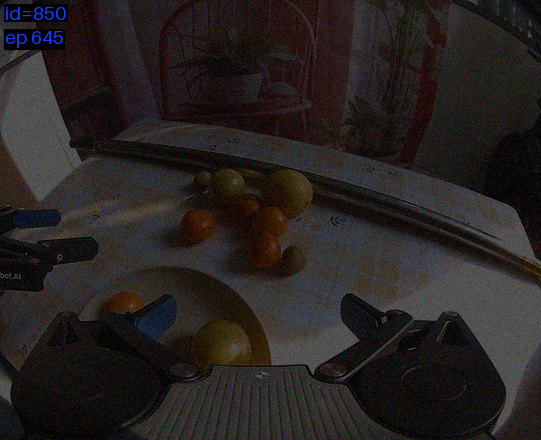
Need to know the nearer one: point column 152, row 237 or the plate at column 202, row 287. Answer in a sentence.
When point column 152, row 237 and the plate at column 202, row 287 are compared by distance to the camera, the closer is the plate at column 202, row 287.

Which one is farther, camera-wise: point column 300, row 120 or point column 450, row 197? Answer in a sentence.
Between point column 300, row 120 and point column 450, row 197, the more distant from the lens is point column 300, row 120.

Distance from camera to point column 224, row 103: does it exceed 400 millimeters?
Yes

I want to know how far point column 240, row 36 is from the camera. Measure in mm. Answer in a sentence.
The camera sees point column 240, row 36 at a depth of 480 millimeters.

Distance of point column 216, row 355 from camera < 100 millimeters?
No

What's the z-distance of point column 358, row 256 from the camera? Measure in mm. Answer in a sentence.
Point column 358, row 256 lies at roughly 266 millimeters from the camera.

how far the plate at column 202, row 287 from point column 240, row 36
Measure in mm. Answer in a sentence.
The distance from the plate at column 202, row 287 to point column 240, row 36 is 597 millimeters.

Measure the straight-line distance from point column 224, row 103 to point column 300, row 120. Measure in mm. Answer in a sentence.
The distance from point column 224, row 103 to point column 300, row 120 is 237 millimeters.

